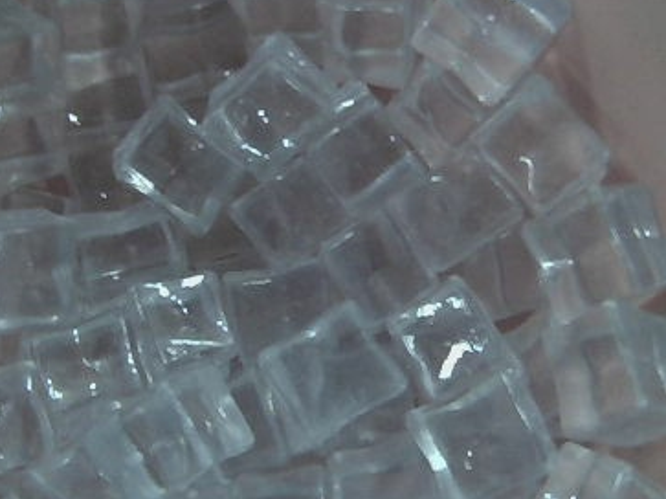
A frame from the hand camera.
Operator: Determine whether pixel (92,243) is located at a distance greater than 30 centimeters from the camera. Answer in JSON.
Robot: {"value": false}
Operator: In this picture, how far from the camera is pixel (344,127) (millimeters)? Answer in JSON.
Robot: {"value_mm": 192}
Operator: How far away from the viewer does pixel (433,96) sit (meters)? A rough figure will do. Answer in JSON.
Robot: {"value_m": 0.19}
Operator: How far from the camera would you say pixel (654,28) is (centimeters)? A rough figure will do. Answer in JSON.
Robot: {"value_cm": 16}
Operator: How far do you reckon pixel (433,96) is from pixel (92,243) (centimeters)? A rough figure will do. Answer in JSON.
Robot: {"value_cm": 8}
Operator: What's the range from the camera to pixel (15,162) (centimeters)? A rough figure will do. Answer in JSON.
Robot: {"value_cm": 19}
